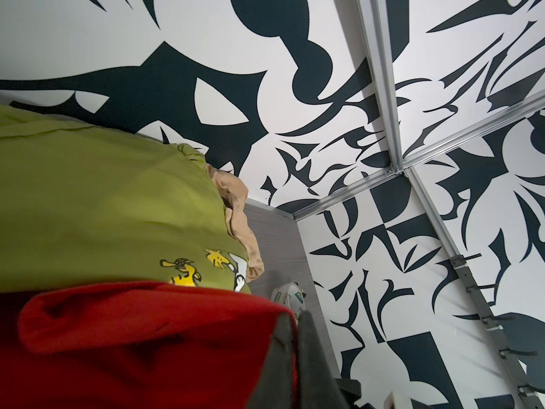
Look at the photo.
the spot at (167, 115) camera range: 0.37 metres.
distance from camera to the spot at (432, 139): 0.68 metres.
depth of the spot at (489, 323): 0.57 metres.
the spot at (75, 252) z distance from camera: 0.22 metres.
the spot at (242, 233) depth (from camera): 0.45 metres.
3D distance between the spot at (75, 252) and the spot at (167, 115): 0.23 metres.
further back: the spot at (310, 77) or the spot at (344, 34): The spot at (310, 77).
